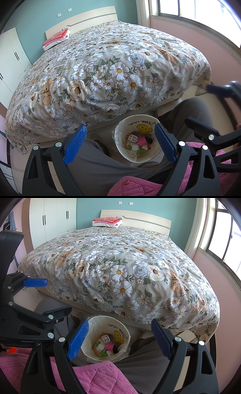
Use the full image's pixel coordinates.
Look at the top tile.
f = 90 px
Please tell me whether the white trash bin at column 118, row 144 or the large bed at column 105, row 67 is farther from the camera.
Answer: white trash bin
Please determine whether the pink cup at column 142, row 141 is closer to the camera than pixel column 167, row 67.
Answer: No
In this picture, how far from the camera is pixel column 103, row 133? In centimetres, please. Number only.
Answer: 71.5
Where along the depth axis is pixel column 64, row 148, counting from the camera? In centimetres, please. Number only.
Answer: 6.5
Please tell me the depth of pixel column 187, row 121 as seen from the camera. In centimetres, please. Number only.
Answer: 9.7
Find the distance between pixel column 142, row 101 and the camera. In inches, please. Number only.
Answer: 17.6
